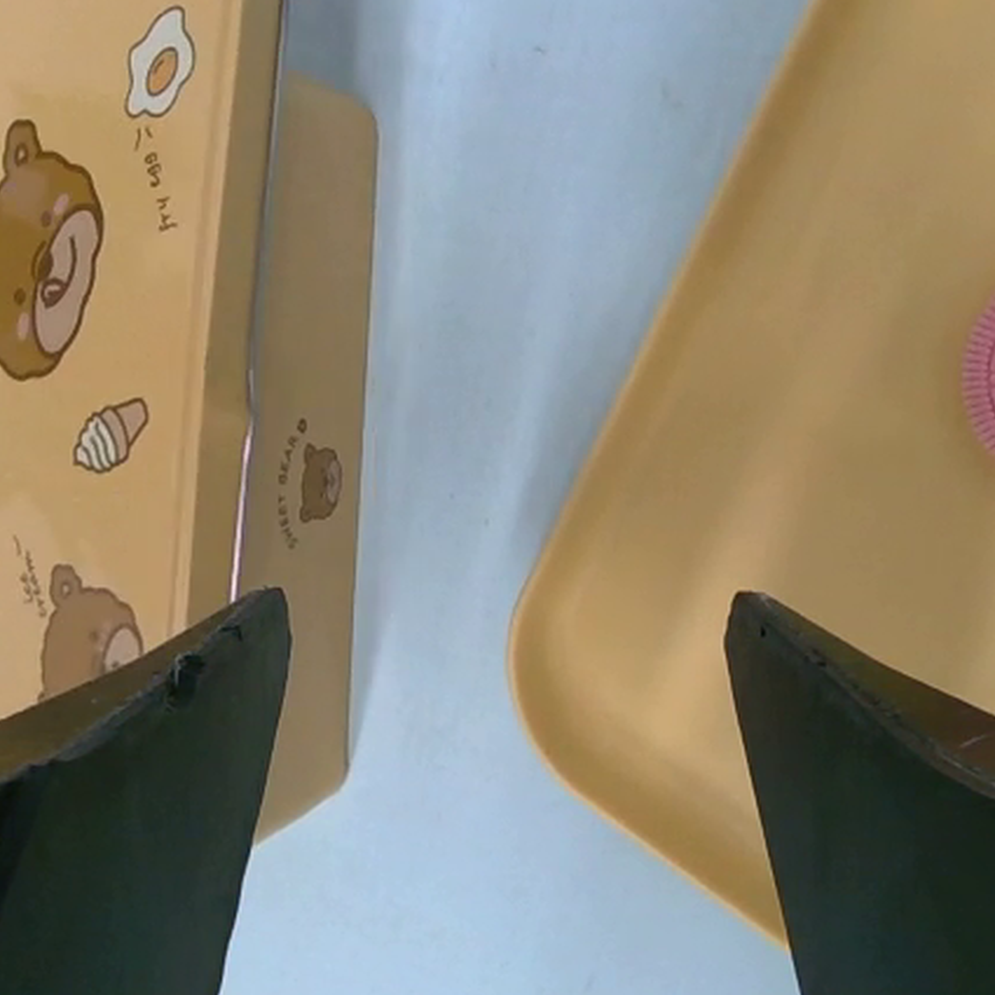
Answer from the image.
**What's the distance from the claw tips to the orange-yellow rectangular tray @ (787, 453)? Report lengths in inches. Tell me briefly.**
roughly 2.9 inches

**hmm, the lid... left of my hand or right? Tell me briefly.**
Looks like left.

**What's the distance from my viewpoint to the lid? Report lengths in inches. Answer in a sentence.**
It's 7.7 inches away.

